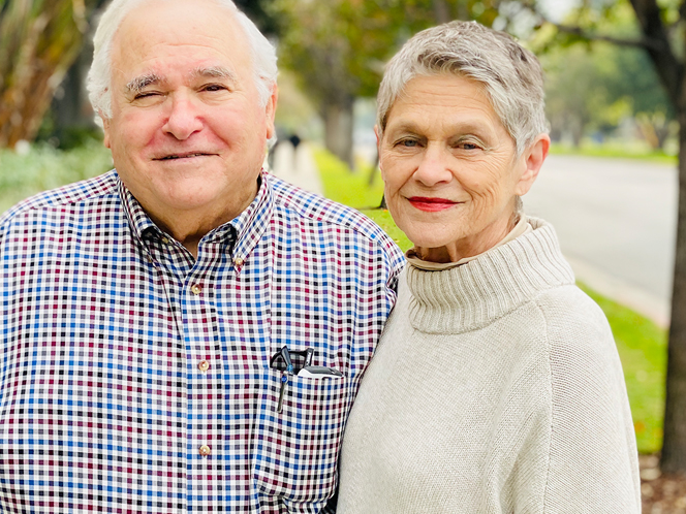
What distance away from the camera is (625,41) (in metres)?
5.47

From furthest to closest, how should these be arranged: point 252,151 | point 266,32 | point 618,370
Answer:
point 266,32 > point 252,151 > point 618,370

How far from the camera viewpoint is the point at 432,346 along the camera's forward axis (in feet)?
6.00

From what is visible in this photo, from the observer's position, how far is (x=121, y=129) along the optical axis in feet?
6.30

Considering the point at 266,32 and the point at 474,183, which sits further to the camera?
the point at 266,32

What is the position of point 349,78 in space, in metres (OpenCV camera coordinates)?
(0.18, -4.88, 26.74)

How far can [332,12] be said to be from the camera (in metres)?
22.5

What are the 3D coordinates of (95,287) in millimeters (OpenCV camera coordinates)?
(-505, 62, 1960)

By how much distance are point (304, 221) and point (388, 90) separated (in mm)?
447

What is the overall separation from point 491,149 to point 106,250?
0.81 m

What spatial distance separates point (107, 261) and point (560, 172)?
37911mm

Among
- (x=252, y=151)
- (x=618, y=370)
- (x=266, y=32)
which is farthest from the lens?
(x=266, y=32)

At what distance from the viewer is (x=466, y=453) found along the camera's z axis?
169 cm

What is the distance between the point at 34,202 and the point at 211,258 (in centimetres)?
42

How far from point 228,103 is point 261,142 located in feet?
0.42

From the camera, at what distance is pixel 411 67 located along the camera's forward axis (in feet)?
5.70

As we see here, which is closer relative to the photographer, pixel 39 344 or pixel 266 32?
pixel 39 344

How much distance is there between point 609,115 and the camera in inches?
2900

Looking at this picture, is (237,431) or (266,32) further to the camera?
(266,32)

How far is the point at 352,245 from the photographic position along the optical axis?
2.14 meters

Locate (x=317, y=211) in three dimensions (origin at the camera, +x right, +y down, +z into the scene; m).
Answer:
(-0.06, -0.10, 2.17)

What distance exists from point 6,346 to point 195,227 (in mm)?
452

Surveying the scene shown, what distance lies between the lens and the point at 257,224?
204 cm
